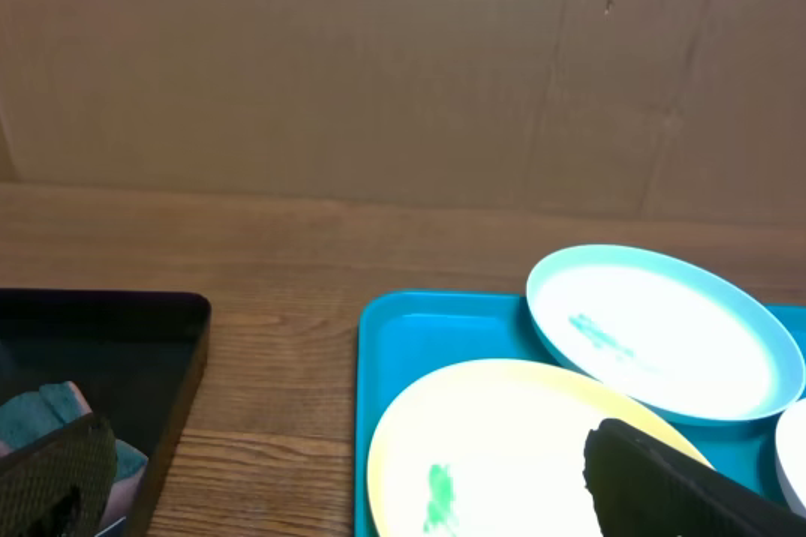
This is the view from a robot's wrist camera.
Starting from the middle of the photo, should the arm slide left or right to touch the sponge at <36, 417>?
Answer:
left
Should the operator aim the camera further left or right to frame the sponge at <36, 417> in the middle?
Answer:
left
